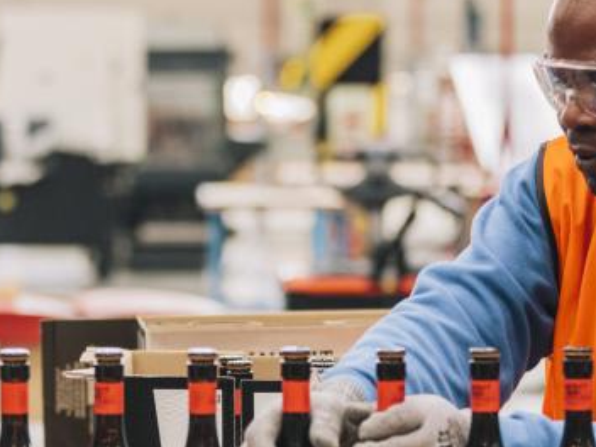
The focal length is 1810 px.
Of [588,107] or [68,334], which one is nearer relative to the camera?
[588,107]

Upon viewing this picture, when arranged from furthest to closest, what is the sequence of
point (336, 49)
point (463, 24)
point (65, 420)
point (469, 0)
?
point (463, 24) > point (469, 0) > point (336, 49) > point (65, 420)

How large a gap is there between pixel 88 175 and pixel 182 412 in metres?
11.3

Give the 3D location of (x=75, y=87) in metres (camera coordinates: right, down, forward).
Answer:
(-1.69, -1.04, 13.72)

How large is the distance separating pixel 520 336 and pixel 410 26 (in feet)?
69.0

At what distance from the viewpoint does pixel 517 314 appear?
264cm

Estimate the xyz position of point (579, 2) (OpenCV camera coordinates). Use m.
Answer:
(0.36, -0.28, 2.32)

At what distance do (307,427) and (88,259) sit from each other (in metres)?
13.8

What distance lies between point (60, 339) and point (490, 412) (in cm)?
132

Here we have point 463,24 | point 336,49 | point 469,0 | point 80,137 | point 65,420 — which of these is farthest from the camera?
point 463,24

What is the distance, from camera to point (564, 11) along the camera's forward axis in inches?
92.2

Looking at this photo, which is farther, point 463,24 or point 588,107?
point 463,24

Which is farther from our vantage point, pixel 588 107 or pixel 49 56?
pixel 49 56

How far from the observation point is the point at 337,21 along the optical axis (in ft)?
36.7

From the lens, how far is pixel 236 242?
17.7 m

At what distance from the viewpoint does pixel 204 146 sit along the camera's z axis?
14563 millimetres

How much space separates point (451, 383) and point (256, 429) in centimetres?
60

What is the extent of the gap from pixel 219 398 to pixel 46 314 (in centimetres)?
335

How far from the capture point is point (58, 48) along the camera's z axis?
1373cm

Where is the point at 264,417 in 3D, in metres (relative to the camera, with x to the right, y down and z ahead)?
(-0.04, 0.21, 1.95)

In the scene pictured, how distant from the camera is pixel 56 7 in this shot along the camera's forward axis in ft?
75.9

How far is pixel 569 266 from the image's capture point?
261 cm

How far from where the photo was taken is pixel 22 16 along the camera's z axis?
550 inches
